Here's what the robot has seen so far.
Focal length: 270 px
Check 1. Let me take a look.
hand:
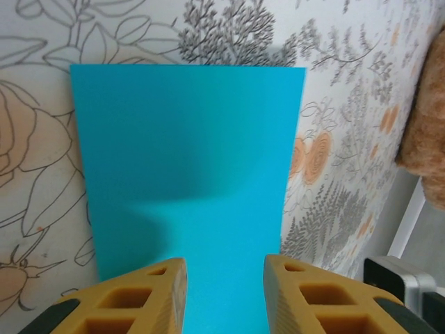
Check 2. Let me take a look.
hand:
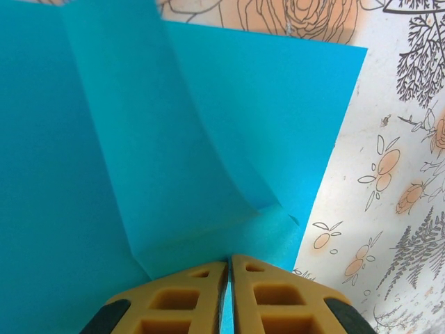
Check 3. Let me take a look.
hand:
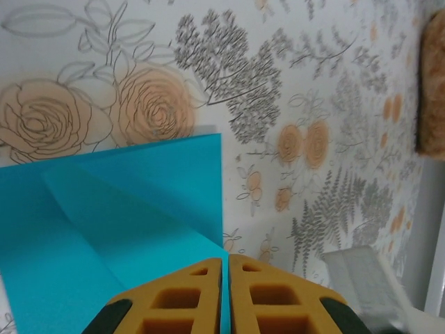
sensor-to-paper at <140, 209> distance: 10.9 cm
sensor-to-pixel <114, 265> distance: 10.5 cm
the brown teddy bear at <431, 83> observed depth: 39.0 cm
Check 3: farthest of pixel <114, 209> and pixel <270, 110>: pixel <270, 110>
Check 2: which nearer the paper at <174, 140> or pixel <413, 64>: the paper at <174, 140>
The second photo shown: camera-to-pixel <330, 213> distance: 10.7 cm
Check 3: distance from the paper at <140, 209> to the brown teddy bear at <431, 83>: 45.9 cm
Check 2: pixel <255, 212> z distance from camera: 8.6 cm
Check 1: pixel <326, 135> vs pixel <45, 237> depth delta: 12.3 cm
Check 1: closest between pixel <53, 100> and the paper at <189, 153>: pixel <53, 100>
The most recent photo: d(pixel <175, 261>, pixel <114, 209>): 3.9 cm
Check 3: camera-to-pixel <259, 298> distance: 7.2 cm
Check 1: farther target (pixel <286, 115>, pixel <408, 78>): pixel <408, 78>
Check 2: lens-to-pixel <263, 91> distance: 6.8 cm
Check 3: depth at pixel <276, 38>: 16.4 cm
